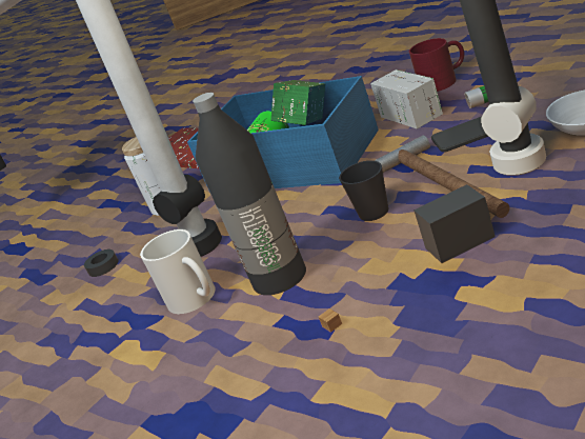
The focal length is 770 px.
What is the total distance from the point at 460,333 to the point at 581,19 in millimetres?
1029

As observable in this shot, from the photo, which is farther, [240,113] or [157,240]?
[240,113]

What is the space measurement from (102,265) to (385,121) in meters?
0.622

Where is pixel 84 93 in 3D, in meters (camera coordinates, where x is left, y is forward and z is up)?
(0.684, 2.547, 0.416)

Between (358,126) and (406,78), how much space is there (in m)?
0.153

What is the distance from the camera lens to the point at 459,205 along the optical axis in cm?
105.9

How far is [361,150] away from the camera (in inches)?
57.39

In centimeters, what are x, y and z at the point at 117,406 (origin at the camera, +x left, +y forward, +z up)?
(23.6, 105.7, -25.3)

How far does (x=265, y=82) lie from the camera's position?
6.636 ft

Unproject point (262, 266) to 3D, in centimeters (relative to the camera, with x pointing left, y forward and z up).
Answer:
(4.4, 113.3, -6.9)

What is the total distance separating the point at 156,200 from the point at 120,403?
1.214ft

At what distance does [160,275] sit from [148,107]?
0.873 ft

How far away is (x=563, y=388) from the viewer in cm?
81.5

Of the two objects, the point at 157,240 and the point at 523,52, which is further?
the point at 523,52

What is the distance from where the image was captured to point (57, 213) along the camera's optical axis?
1726 mm

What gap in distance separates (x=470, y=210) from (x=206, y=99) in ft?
1.291

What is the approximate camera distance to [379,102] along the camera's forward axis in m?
1.554

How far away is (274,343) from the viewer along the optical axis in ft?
3.465

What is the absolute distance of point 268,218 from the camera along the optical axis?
1.103 metres

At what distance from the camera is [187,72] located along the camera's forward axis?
2.356 metres
